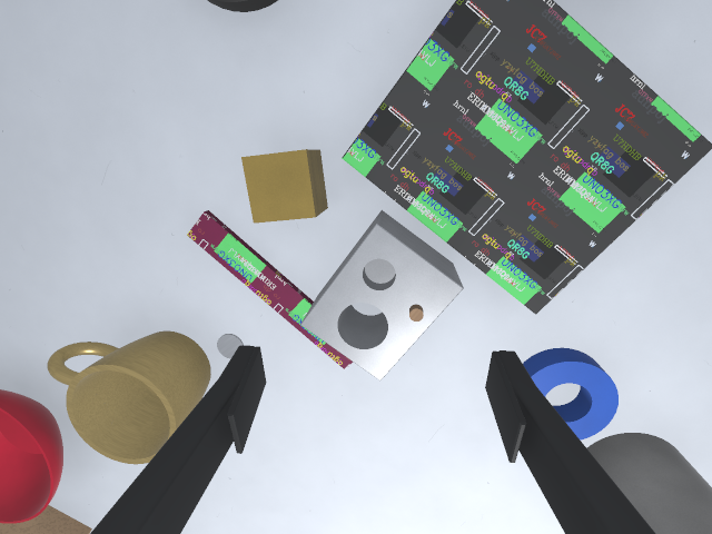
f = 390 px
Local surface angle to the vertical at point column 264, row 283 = 90 degrees
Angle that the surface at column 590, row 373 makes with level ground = 0 degrees
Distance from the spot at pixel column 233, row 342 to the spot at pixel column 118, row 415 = 4 inches
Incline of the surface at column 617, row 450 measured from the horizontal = 90 degrees
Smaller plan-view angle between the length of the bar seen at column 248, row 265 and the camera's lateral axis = 42 degrees
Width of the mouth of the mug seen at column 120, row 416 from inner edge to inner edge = 3 inches
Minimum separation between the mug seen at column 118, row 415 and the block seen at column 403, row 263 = 4 inches
